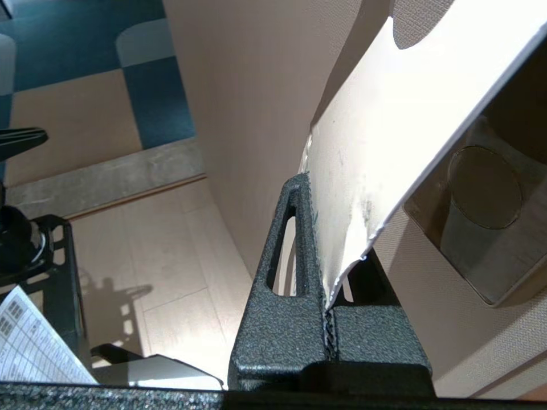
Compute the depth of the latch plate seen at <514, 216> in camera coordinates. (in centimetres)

13.4

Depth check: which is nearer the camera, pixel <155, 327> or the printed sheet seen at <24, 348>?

printed sheet seen at <24, 348>

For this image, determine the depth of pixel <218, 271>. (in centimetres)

113.6

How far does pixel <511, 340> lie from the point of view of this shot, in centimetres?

17.8

